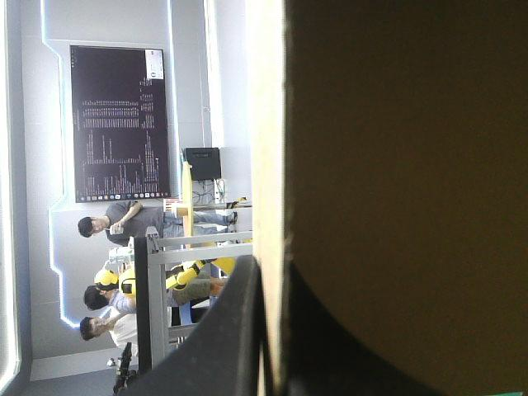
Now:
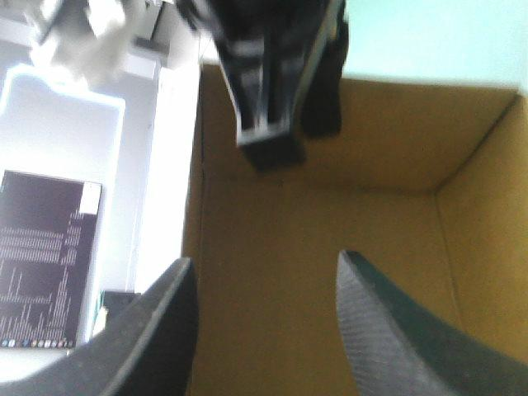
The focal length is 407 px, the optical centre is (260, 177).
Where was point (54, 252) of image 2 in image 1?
[134, 118]
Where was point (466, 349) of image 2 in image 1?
on the gripper
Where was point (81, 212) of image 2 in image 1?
[149, 78]
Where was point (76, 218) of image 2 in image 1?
[145, 84]
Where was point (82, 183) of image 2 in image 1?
[143, 51]
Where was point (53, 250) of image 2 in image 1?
[132, 117]
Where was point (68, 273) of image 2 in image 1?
[150, 136]
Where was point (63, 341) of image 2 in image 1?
[159, 193]
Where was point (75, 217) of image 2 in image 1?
[144, 84]
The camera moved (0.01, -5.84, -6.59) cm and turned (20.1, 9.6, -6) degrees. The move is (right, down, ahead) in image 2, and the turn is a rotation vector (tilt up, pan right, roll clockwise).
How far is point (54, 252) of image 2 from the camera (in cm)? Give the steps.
In image 1: (134, 118)
Lens distortion: small
Without the rotation = (134, 118) rotated by (-20.1, -9.6, 6) degrees = (53, 246)
Shift in y = 246 − 252 = -6 px, too small to triangulate
Estimated depth ≈ 397.8 cm
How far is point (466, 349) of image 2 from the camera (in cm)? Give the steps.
In image 1: it moves with the camera, so can't triangulate
Estimated depth ≈ 7.0 cm
